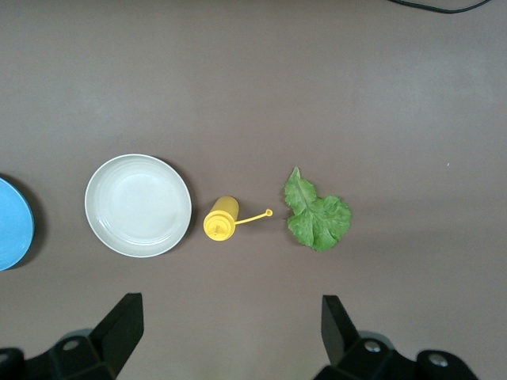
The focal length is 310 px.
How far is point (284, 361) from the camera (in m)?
0.656
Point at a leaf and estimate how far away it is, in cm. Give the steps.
Pixel: (319, 222)
Endpoints: (285, 195), (342, 236)
Span in the image = √((342 − 285)² + (236 − 195)²) = 70 px
Real span ≈ 13.9 cm
Distance from the camera = focal length × real span ÷ span in the image = 310 × 13.9 ÷ 70 = 61.6 cm
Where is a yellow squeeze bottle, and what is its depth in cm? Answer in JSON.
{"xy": [220, 222], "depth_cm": 44.9}
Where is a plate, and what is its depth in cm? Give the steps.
Pixel: (138, 203)
Endpoints: (85, 205), (191, 205)
Span in the image = 191 − 85 = 106 px
Real span ≈ 19.8 cm
Distance from the camera = focal length × real span ÷ span in the image = 310 × 19.8 ÷ 106 = 57.9 cm
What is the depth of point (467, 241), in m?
0.618
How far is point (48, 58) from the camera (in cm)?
54.6
